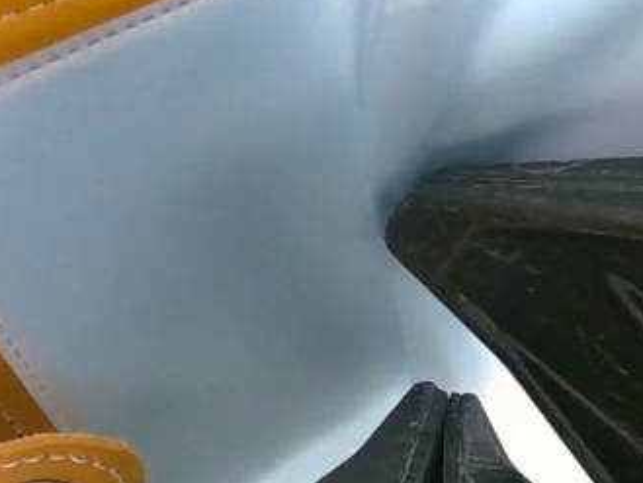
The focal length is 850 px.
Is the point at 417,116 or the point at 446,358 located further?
the point at 446,358

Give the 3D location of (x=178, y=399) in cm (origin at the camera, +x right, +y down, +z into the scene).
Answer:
(-2.1, 2.4, 13.3)

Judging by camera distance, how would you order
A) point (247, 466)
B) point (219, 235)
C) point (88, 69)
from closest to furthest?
point (88, 69)
point (219, 235)
point (247, 466)

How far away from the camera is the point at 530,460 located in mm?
202

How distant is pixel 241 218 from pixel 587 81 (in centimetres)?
5.9

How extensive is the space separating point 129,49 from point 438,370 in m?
0.089

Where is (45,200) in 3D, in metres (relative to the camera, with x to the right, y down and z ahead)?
(-0.032, -0.005, 0.108)

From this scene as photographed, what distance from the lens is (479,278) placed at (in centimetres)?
12.6

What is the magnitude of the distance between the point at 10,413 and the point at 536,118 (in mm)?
89

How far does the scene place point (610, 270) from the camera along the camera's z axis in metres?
0.110

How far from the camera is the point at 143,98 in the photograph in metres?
0.108

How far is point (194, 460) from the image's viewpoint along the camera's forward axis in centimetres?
14.2

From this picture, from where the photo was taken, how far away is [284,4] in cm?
11.0

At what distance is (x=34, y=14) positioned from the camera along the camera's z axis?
0.099 meters

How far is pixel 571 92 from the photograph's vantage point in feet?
0.439

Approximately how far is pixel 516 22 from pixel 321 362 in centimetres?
6.5

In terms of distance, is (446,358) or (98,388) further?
(446,358)

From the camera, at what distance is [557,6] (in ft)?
0.410

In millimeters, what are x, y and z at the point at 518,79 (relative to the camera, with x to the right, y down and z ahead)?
(31, -25, 130)

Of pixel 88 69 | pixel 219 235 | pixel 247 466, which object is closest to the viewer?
pixel 88 69

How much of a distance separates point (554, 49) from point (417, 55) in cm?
2.3

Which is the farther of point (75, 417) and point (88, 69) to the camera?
point (75, 417)
